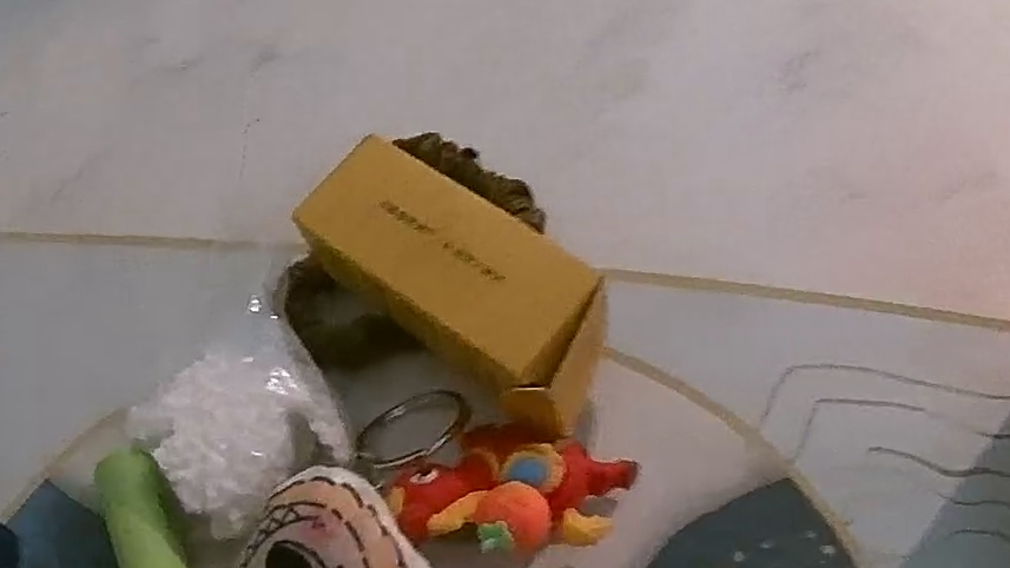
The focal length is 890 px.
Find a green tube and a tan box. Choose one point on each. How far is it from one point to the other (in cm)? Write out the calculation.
Green tube: at (133, 493), depth ~ 19.8 cm
Tan box: at (494, 296), depth ~ 18.1 cm
Gap across the image ~ 9.1 cm
Depth gap = 19.8 - 18.1 = 1.7 cm
Total distance = sqrt(gap across the image**2 + depth gap**2) = sqrt(9.1**2 + 1.7**2) = 9.3 cm
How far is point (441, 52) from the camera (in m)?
0.279
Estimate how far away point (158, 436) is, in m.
0.198
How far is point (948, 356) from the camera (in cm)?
19.5
